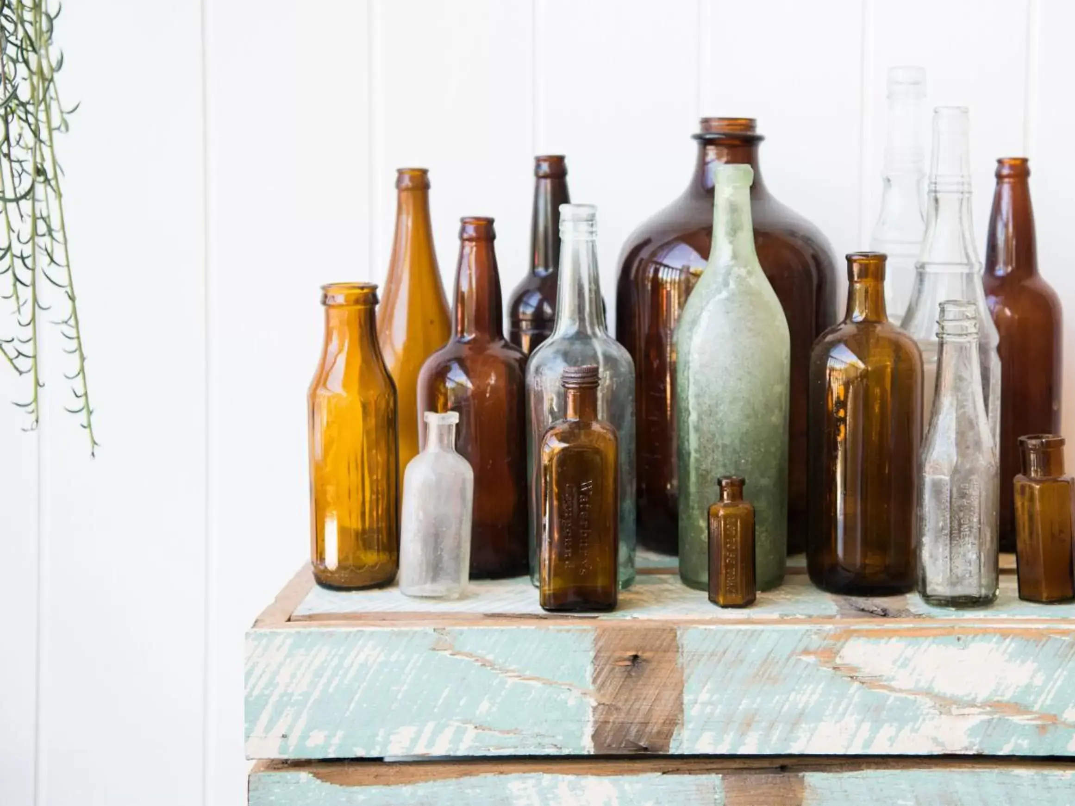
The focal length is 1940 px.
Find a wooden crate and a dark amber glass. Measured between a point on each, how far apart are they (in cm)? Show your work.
Wooden crate: pixel (704, 676), depth ≈ 130.2 cm
Dark amber glass: pixel (667, 292), depth ≈ 144.6 cm
Difference across the image ≈ 26.2 cm
Depth difference = 144.6 - 130.2 = 14.4 cm
Distance = √(difference across the image² + depth difference²) = √(26.2² + 14.4²) = 29.9 cm
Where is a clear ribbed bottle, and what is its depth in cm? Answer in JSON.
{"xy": [572, 352], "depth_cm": 136.7}
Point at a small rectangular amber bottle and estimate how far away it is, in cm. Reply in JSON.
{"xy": [578, 502], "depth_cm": 132.2}
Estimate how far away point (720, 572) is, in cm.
133.6
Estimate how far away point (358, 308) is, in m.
1.37
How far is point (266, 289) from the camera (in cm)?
162.8
